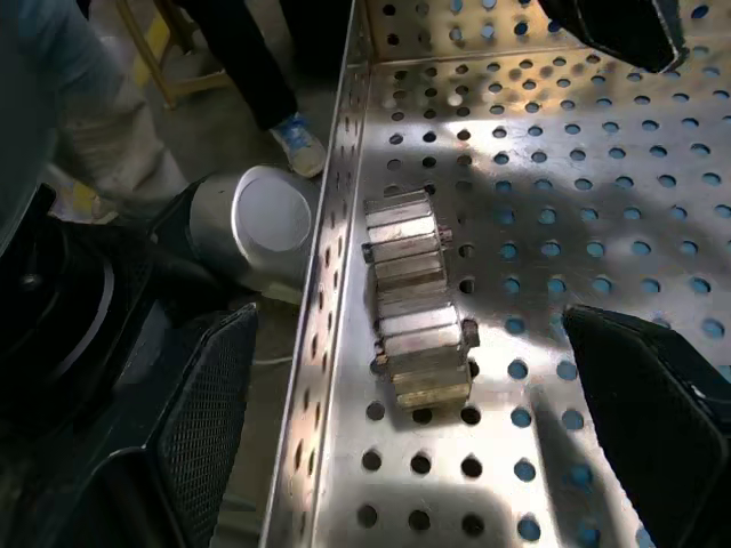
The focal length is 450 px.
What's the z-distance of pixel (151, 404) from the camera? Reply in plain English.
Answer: Depth: 62 mm.
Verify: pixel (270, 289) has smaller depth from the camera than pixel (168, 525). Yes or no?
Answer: no
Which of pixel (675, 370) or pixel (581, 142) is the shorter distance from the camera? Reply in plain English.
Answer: Pixel (675, 370) is closer.
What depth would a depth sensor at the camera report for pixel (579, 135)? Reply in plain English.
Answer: I'd say 179 mm.
